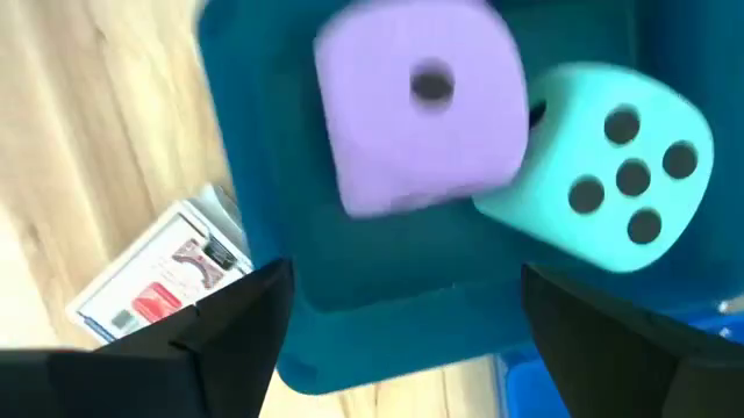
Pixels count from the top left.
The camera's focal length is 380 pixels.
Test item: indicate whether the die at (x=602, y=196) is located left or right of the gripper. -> right
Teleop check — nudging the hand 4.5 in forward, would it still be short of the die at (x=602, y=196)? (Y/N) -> N
